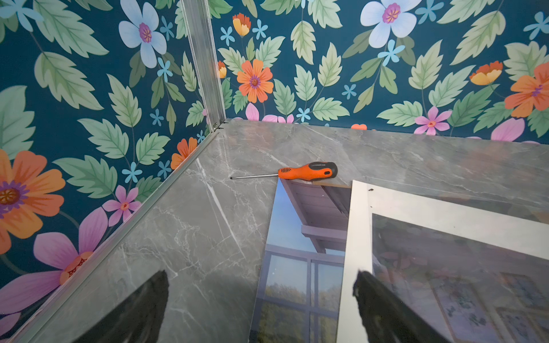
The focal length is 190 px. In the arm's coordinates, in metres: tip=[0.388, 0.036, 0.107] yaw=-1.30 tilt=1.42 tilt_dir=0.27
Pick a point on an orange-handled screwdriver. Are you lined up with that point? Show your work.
Orange-handled screwdriver: at (317, 170)
Going straight down, the gripper lands: below the picture
Offset right in the picture ≈ 0.081 m
Offset up in the picture ≈ 0.189 m
Picture right, in the arm's axes = (cos(yaw), sin(yaw)) = (cos(-1.30), sin(-1.30)) = (0.267, -0.964)
Picture up, in the arm's axes = (-sin(yaw), cos(yaw)) = (0.964, 0.267)
Move = offset right × picture right + offset up × picture up = 0.081 × (0.267, -0.964) + 0.189 × (0.964, 0.267) = (0.204, -0.028) m
New position = tip + move = (0.388, 0.036) + (0.204, -0.028) = (0.592, 0.008) m
Length of the move = √(0.204² + (-0.028)²) = 0.206 m
Lined up (within 0.02 m)? 0.206 ≥ 0.02, so no
